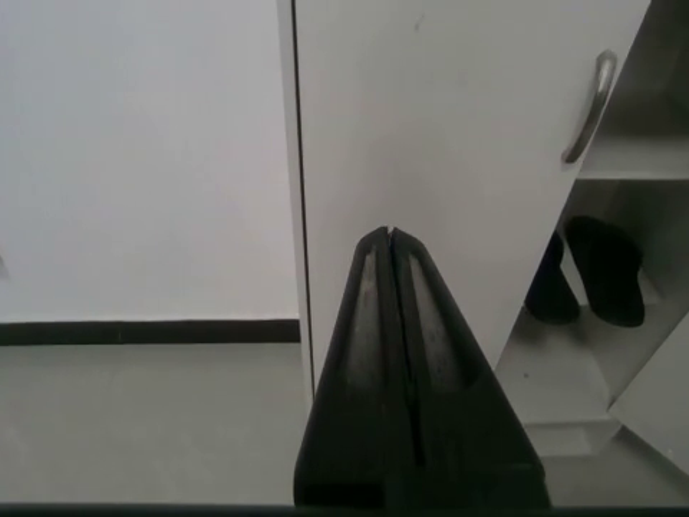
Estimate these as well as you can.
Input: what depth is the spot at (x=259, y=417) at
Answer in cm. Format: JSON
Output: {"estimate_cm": 80.1}
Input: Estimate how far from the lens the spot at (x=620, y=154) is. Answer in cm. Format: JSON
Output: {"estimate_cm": 44.8}
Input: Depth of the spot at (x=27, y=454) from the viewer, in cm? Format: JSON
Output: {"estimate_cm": 75.7}
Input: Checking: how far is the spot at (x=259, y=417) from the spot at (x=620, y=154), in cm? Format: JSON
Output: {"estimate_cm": 66.0}
